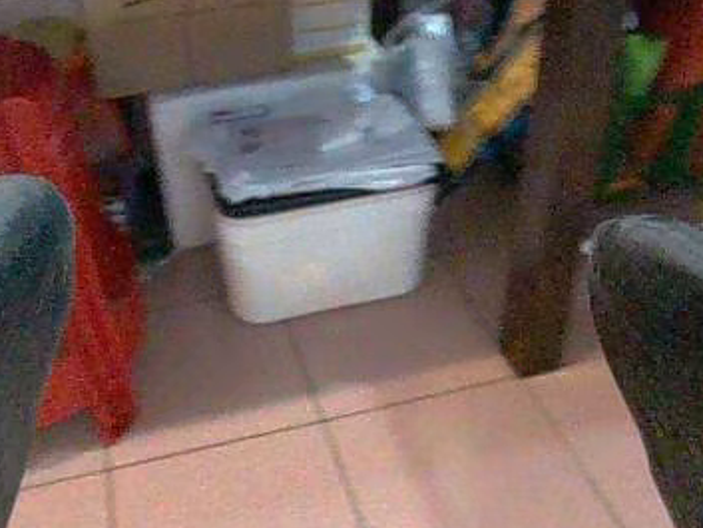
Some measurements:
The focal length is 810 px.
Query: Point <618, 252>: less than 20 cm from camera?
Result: Yes.
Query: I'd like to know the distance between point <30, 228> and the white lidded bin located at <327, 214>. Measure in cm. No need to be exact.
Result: 103 cm.
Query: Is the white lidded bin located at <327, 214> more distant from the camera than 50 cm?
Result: Yes.
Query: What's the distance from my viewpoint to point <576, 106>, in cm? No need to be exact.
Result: 88 cm.
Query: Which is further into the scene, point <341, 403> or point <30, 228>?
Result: Point <341, 403>.
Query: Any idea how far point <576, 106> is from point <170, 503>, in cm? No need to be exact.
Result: 66 cm.
